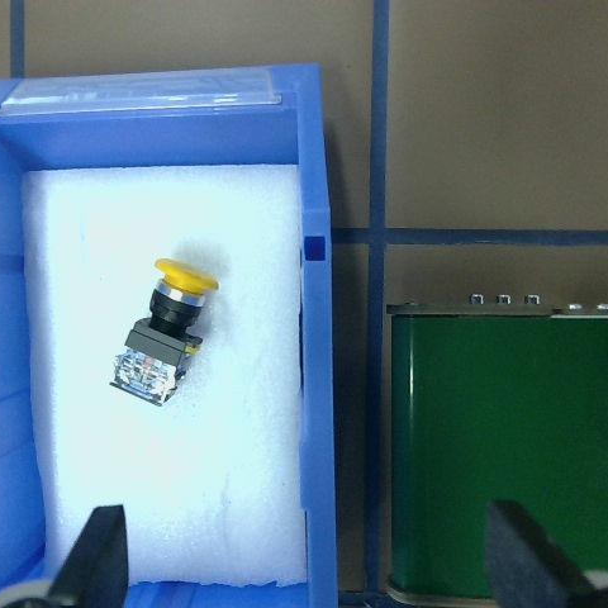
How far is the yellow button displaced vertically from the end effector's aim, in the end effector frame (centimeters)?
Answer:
5.4 centimeters up
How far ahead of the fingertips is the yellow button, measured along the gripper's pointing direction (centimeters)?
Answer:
About 16.8 centimeters
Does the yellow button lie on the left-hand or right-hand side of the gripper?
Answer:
Left
